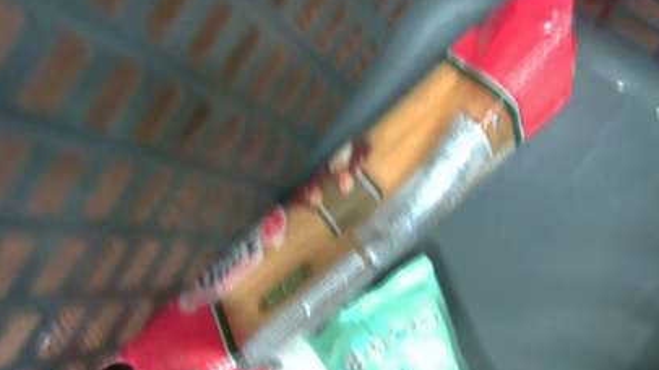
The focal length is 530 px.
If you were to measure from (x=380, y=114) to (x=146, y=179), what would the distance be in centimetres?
14.9

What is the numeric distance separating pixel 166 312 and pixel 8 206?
0.127 meters

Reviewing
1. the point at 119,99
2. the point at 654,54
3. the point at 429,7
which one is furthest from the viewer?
the point at 429,7

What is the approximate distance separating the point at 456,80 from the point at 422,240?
0.329ft

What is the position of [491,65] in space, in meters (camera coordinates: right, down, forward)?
(0.079, -0.058, 0.251)

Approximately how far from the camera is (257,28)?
0.742 ft

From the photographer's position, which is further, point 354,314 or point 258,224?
point 258,224

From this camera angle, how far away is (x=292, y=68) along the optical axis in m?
0.262

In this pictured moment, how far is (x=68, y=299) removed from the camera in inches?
9.19

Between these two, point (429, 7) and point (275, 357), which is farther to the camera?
point (429, 7)

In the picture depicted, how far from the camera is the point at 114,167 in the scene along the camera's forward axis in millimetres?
210

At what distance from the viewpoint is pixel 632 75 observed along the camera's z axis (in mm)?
280

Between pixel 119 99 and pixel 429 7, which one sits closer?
pixel 119 99

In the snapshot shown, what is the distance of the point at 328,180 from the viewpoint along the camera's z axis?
0.945 feet

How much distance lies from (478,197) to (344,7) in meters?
0.130

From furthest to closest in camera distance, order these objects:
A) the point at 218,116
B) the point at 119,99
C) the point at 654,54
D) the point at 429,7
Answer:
the point at 429,7
the point at 654,54
the point at 218,116
the point at 119,99

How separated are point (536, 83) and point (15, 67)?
0.208m

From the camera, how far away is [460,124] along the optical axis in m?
0.251

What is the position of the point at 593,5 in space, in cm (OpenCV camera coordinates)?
(13.8, -9.4, 26.5)

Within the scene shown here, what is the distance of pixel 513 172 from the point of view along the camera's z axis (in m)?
0.299

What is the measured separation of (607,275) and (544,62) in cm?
12.5

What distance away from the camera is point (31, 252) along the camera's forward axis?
202 millimetres

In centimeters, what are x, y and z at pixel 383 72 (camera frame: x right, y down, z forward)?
(3.4, -6.8, 32.2)
